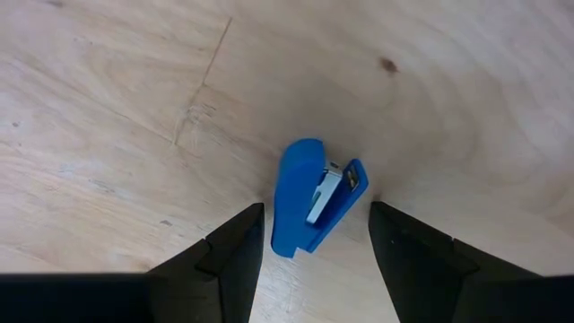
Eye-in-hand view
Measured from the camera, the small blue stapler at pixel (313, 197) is four inches away.
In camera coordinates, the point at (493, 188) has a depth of four inches.
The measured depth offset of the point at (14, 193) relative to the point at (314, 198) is one inch.
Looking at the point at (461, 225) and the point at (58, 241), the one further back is the point at (58, 241).
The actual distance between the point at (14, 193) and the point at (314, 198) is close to five inches.
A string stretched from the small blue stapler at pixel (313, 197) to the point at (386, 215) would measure one inch.
